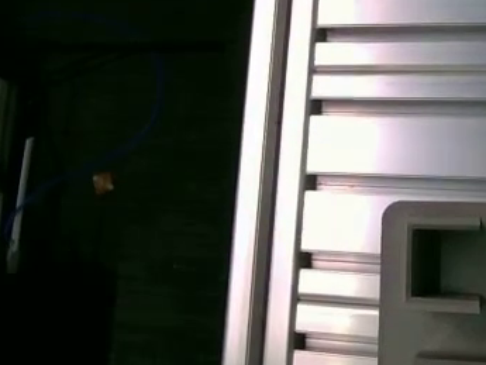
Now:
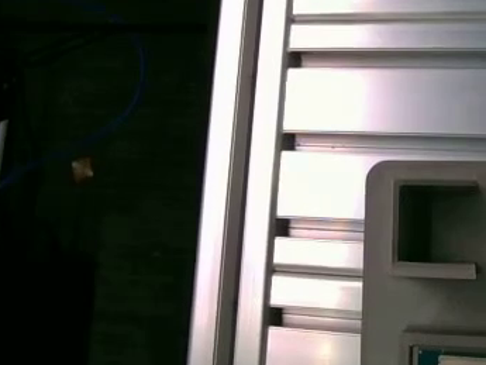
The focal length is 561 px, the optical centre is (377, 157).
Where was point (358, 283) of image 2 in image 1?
[375, 312]
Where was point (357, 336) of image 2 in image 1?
[374, 359]
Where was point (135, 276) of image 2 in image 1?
[154, 288]
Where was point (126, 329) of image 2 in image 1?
[144, 339]
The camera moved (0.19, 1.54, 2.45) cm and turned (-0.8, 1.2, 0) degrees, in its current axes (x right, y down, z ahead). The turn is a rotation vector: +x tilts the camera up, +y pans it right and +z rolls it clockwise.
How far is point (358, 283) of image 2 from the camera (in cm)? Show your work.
Match in image 1: (375, 312)
Lens distortion: small
Corrected for the turn = (375, 312) rotated by (0.8, -1.2, 0) degrees = (363, 304)
Disparity in y = 304 - 283 = 21 px
Pixels from centre = 304 - 157 = 147 px
Depth = (focal length · move down - pixels from centre · move ahead) / disparity = (561 · 1.54 - 147 · 2.45) / 21 = (863.94 - 360.15) / 21 = 503.79 / 21 = 24.0 cm
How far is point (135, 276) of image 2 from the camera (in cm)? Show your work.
Match in image 1: (154, 288)
Lens distortion: small
Corrected for the turn = (154, 288) rotated by (0.8, -1.2, 0) degrees = (141, 281)
Disparity in x = 141 - 135 = 6 px, too small to triangulate
Estimated depth ≈ 114.6 cm
